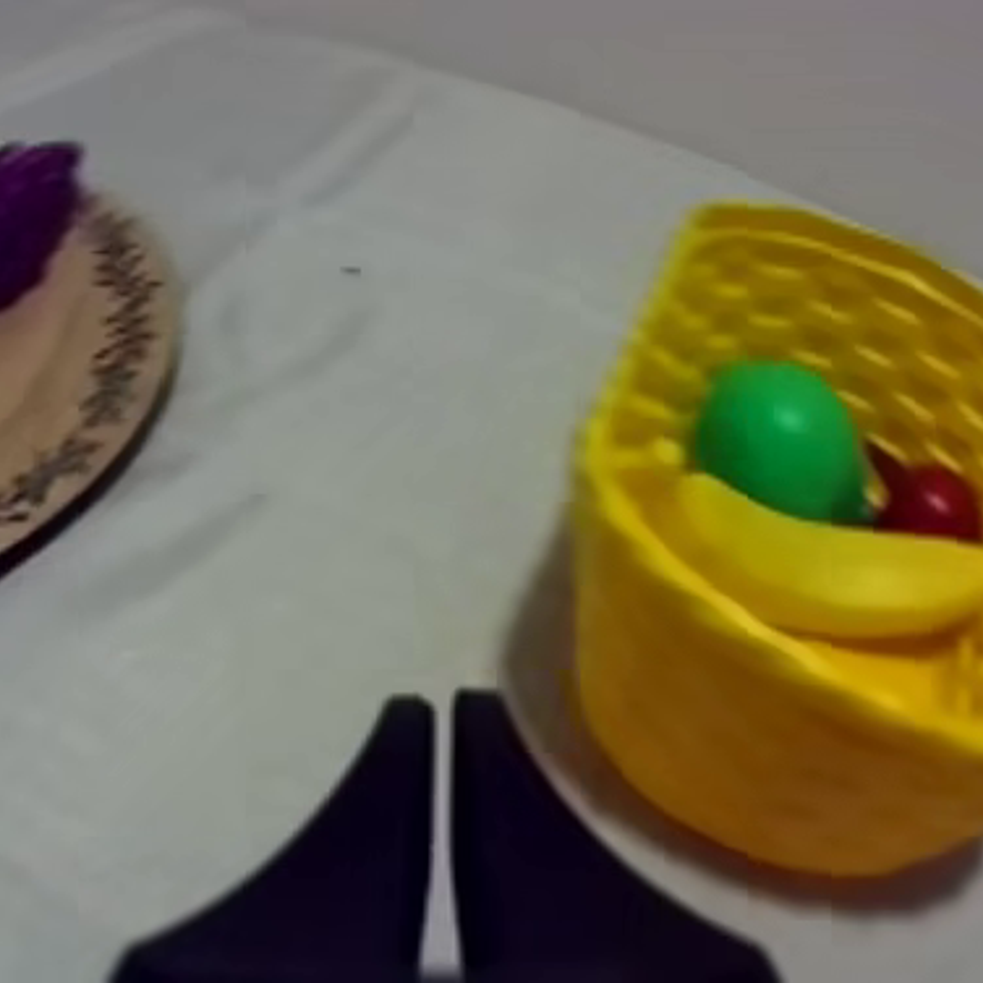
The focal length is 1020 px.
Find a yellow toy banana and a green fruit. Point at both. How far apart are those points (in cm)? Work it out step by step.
Yellow toy banana: pixel (835, 581), depth ≈ 34.1 cm
Green fruit: pixel (775, 435), depth ≈ 35.0 cm
Offset across the image ≈ 5.5 cm
Depth offset = 35.0 - 34.1 = 0.9 cm
Distance = sqrt(offset across the image^2 + depth offset^2) = sqrt(5.5^2 + 0.9^2) = 5.6 cm
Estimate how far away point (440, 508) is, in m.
0.369
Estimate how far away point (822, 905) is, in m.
0.285
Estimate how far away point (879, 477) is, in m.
0.385
